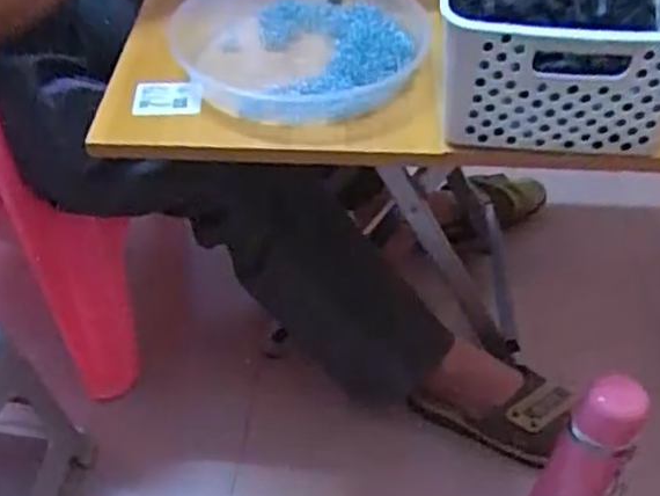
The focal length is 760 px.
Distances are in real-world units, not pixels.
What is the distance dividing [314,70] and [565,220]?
0.730 meters

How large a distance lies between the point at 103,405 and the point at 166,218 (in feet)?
1.154

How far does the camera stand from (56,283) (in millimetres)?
885

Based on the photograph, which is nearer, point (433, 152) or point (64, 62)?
point (433, 152)

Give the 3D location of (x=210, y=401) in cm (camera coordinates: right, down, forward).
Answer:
(-17.3, 22.2, 106.8)

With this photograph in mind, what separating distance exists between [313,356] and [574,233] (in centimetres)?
56.4

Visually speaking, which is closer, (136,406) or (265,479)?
(265,479)

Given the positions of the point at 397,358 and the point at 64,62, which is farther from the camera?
the point at 397,358

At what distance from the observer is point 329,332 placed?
0.982m

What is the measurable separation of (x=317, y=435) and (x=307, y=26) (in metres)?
0.562

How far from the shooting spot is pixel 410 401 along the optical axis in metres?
1.005

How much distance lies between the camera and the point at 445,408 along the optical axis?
999mm

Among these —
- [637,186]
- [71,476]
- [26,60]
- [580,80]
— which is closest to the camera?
[580,80]

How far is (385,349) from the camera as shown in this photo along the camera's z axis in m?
0.988

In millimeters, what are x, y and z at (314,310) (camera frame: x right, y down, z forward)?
(-21, 82, 972)

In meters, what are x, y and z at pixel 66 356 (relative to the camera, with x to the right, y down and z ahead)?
(-0.347, 0.143, 0.974)

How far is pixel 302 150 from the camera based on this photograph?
25.41 inches

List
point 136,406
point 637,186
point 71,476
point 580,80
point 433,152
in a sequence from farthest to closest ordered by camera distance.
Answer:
point 637,186 > point 136,406 > point 71,476 > point 433,152 > point 580,80

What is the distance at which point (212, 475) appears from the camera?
946mm

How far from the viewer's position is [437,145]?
24.96 inches

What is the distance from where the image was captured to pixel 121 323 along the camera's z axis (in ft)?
2.990

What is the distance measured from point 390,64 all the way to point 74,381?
2.041 ft

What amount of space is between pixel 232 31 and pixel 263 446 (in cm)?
58.4
